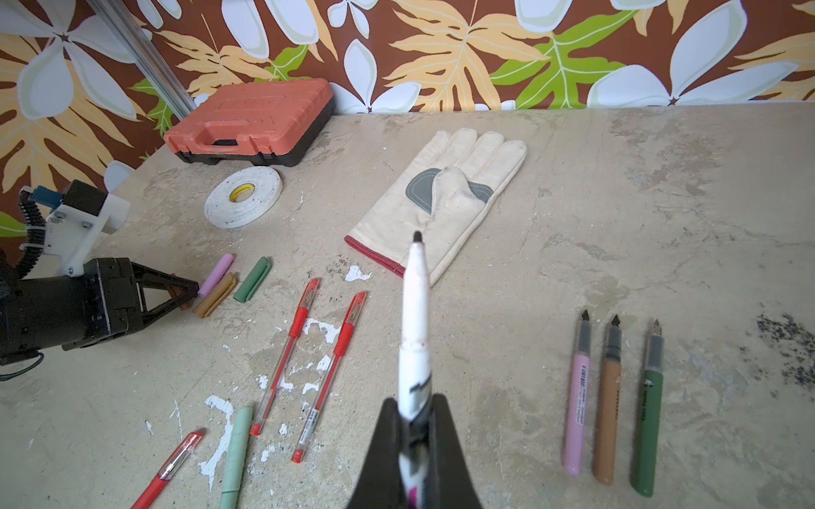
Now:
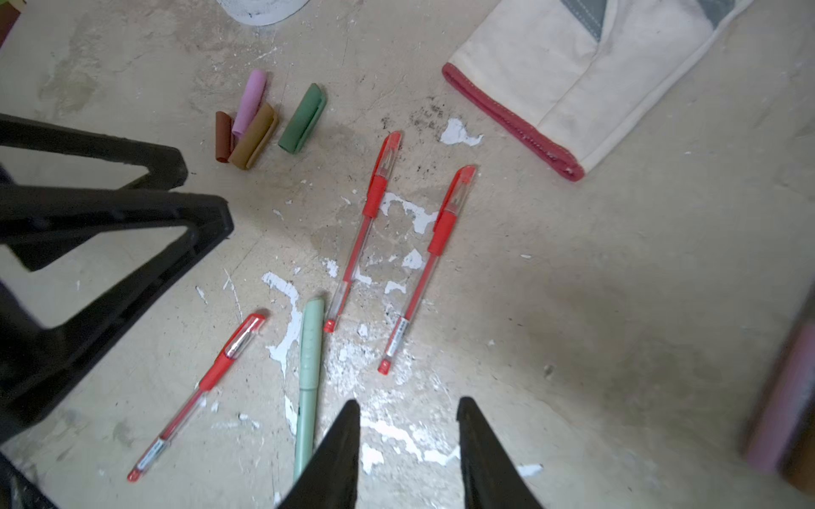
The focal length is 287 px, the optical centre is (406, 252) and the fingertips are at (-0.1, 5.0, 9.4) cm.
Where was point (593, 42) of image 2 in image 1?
[427, 215]
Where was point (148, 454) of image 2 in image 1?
out of view
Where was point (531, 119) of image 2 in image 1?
[397, 259]
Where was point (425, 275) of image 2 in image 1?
[331, 372]
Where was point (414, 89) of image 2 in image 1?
[329, 252]
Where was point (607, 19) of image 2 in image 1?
[432, 204]
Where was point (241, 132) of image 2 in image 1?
[206, 293]
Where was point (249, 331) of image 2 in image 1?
[185, 449]
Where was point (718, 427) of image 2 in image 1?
[545, 448]
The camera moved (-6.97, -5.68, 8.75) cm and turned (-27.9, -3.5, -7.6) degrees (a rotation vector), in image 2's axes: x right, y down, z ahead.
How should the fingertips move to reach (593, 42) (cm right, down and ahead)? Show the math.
In image 1: (427, 215)
Lens distortion: small
With the camera's turn undone = (427, 215) rotated by (27.9, 3.5, 7.6) degrees = (468, 54)
Parallax in x = 468 - 593 = -125 px
Pixels from centre = 468 - 406 = 62 px
Depth = (focal length × move right - pixels from centre × move ahead) / parallax = (287 × (-6.97) - 62 × 8.75) / (-125) = (-2000.39 - 542.5) / (-125) = -2542.89 / (-125) = 20.3 cm
Right of the camera ≈ 13.2 cm
Down from the camera ≈ -14.0 cm
Offset = (right, down, depth) - fingertips = (13.2, -14.0, 20.3) - (-0.1, 5.0, 9.4) = (13.3, -19.0, 10.9) cm
Between the fingers? no
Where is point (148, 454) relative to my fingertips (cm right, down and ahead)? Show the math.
In image 1: out of view, so can't triangulate
Depth by eye ≈ 21.2 cm
Right of the camera ≈ -19.1 cm
Down from the camera ≈ 14.0 cm
Offset = (right, down, depth) - fingertips = (-19.1, 14.0, 21.2) - (-0.1, 5.0, 9.4) = (-19.0, 9.0, 11.8) cm
Between the fingers? no
